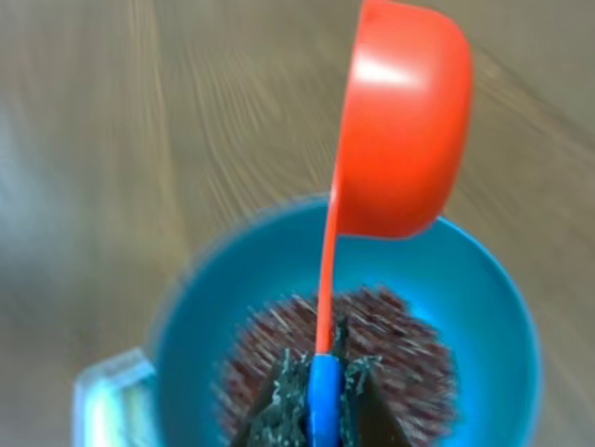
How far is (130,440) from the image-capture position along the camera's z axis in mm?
281

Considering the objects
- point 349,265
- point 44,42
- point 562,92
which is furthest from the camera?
point 44,42

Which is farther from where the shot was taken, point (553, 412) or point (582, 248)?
point (582, 248)

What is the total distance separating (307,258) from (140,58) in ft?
1.571

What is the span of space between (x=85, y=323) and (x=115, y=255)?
2.51 inches

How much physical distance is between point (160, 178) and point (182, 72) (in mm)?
199

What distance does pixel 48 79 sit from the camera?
0.636m

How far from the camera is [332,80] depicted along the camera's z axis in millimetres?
533

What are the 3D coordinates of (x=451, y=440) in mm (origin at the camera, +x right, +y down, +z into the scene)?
(74, 104, 224)

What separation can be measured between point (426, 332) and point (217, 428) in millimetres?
121

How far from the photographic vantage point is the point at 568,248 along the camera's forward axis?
33.6 centimetres

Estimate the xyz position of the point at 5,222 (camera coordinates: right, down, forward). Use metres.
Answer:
(-0.268, -0.002, 0.456)

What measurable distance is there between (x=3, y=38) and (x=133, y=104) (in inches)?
13.78

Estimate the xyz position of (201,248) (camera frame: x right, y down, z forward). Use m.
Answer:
(-0.077, 0.020, 0.393)

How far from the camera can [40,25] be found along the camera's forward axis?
0.766 metres

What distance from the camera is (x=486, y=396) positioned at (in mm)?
221

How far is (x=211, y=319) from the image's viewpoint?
26.0cm

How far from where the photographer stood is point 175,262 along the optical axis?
0.388 m

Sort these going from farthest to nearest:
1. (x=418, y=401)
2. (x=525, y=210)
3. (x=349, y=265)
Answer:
1. (x=525, y=210)
2. (x=349, y=265)
3. (x=418, y=401)

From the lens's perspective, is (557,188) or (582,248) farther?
(557,188)

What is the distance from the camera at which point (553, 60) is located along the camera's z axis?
1.407 ft

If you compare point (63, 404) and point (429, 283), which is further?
point (63, 404)

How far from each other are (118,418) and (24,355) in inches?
4.31
